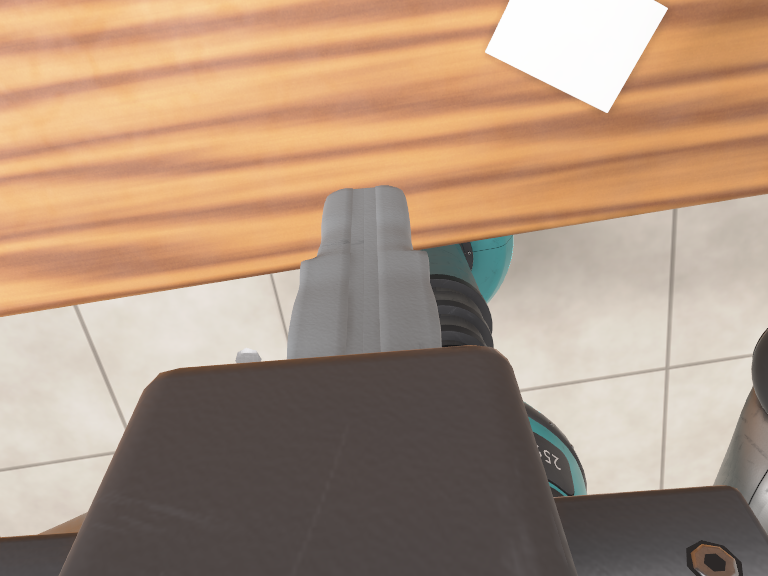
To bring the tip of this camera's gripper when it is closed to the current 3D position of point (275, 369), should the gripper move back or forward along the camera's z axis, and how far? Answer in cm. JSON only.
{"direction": "back", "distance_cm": 11.7}

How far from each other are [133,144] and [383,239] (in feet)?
1.48

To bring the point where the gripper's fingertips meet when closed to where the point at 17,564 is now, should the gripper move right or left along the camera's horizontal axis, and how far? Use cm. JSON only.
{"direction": "left", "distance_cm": 3.3}

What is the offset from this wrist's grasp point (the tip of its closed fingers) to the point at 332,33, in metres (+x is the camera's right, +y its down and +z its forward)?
(-0.037, -0.185, 0.320)

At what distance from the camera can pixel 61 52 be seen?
1.591ft

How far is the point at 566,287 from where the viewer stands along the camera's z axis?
1.55m

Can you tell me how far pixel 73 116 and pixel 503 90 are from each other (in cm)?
36.1

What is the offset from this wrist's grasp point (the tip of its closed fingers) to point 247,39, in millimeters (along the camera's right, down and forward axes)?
(-105, -179, 319)

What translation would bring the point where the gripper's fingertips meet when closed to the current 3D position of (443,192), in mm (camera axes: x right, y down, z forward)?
(58, -66, 378)

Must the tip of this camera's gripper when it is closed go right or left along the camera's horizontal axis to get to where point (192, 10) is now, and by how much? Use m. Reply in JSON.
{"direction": "left", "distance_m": 0.146}

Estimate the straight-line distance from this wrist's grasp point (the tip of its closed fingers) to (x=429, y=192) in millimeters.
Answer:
386

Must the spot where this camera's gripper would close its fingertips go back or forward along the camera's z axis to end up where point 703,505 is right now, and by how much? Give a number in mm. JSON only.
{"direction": "back", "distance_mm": 106}

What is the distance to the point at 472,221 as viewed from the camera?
21.98 inches

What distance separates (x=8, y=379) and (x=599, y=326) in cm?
156.6

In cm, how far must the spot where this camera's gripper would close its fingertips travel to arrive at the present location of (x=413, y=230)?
39.5

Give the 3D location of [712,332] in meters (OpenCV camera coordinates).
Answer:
(0.881, 0.119, 1.624)

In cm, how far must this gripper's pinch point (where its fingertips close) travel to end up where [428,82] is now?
37.3

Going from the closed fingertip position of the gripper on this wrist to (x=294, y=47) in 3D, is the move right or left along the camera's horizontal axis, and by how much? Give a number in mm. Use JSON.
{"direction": "left", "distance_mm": 68}

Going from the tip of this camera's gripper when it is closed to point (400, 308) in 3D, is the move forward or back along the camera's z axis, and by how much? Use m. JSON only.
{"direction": "back", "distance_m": 0.056}

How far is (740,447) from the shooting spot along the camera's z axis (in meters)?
0.40
